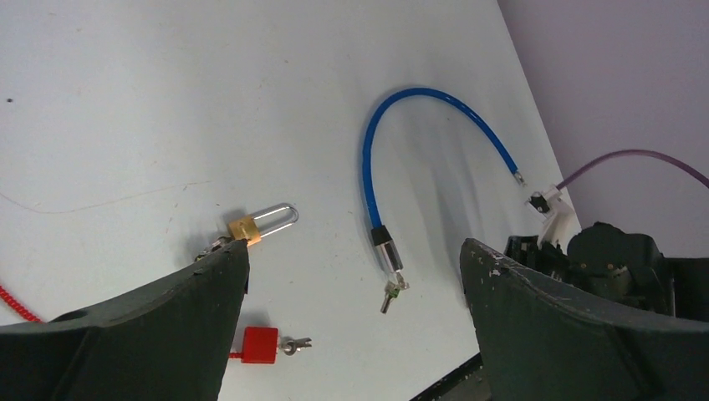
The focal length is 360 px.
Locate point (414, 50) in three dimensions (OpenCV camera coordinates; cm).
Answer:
(9.7, -25.6, 61.0)

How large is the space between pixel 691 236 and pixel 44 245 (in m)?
0.95

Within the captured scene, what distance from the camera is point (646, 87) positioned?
0.67 metres

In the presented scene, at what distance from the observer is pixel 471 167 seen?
0.61 meters

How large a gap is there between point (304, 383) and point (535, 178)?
57.9 centimetres

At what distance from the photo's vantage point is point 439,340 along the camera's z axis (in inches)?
19.18

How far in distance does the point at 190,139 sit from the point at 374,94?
0.895 ft

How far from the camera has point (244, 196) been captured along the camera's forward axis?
39.4 cm

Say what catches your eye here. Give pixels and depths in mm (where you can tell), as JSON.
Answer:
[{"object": "small brass padlock", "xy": [244, 227], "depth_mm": 372}, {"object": "red cable lock", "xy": [259, 345]}, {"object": "blue cable lock", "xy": [418, 91]}]

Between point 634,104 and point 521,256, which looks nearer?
point 521,256

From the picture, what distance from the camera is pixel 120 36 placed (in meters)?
0.37

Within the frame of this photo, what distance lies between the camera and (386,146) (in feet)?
1.71

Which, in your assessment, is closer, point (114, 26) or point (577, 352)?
point (577, 352)

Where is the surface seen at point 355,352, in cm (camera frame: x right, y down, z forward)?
(-0.2, 17.7, 41.7)

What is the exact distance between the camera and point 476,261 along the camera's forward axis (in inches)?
4.92

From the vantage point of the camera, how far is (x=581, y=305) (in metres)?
0.08

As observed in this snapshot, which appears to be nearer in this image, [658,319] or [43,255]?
[658,319]

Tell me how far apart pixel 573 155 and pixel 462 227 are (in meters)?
0.41
